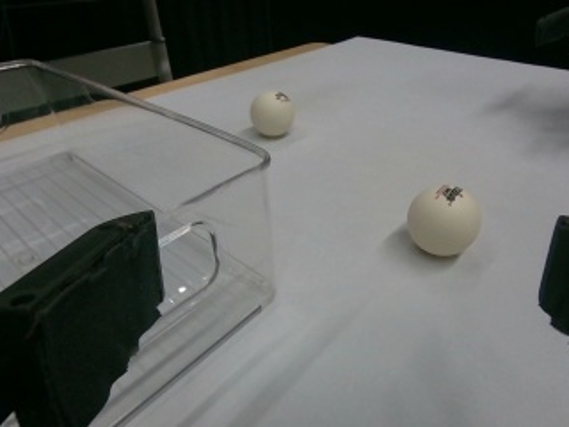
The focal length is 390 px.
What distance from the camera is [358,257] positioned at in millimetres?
219

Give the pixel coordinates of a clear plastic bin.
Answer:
(72,221)

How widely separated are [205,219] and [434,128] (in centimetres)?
29.3

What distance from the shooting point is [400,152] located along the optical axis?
0.324m

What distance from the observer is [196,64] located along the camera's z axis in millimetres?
2297

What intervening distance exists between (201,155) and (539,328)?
18.4 centimetres

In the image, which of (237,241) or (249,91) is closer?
(237,241)

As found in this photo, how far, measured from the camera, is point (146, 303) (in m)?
0.084

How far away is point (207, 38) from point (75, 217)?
7.451 feet

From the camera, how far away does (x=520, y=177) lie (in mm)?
283

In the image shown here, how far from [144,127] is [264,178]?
0.110 m

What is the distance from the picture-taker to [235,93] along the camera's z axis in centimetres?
46.2

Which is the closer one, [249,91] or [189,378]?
[189,378]

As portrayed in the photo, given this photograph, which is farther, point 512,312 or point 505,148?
point 505,148

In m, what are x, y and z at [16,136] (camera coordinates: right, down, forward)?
(-0.220, -0.064, 0.332)

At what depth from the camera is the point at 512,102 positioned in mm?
409

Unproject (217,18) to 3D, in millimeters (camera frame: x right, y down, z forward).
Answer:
(-384, -1136, 2267)

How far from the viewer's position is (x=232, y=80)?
502 mm
